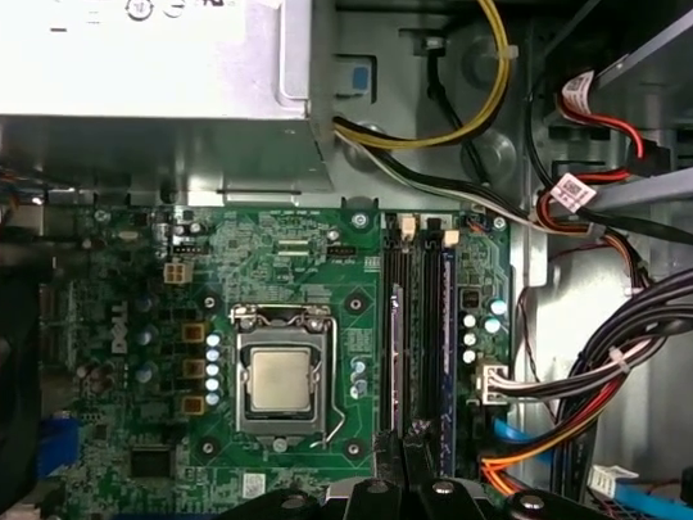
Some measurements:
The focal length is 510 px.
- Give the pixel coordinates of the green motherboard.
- 127,311
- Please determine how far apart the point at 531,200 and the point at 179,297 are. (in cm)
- 19.2 cm
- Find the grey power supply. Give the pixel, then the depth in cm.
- 127,66, 12.3 cm
